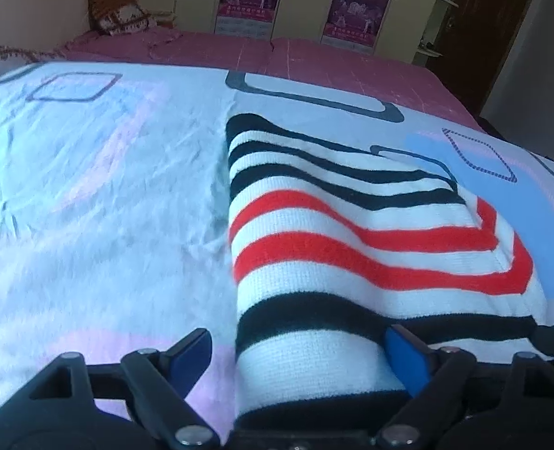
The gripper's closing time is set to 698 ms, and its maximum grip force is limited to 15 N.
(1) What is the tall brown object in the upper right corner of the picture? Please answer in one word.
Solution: Door
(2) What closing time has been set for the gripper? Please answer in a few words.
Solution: 698 ms
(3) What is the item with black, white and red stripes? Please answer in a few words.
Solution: A folded knitted garment
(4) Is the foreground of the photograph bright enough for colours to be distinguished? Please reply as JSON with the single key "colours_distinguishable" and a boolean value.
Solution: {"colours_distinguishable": true}
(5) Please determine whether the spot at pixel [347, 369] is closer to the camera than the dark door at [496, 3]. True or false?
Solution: true
